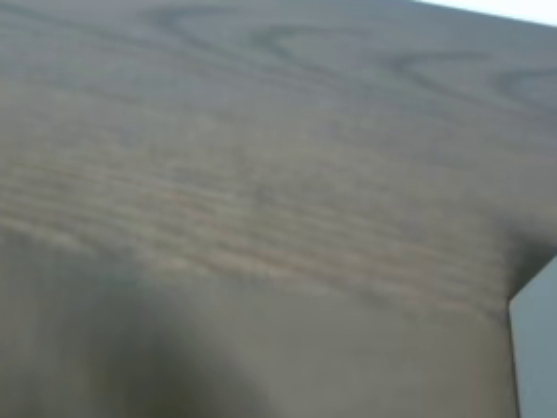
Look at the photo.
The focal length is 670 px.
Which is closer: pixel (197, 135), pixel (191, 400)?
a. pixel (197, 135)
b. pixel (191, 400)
b. pixel (191, 400)
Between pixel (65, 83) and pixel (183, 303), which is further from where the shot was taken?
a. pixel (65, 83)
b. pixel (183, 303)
a. pixel (65, 83)
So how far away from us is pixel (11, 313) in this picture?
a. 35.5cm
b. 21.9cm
a. 35.5cm
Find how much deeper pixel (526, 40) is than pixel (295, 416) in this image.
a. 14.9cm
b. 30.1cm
b. 30.1cm
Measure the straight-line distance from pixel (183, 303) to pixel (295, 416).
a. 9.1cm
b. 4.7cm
a. 9.1cm
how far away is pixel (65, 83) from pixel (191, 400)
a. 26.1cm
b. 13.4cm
a. 26.1cm
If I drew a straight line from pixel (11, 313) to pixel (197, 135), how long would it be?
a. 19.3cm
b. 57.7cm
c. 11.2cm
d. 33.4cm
a. 19.3cm
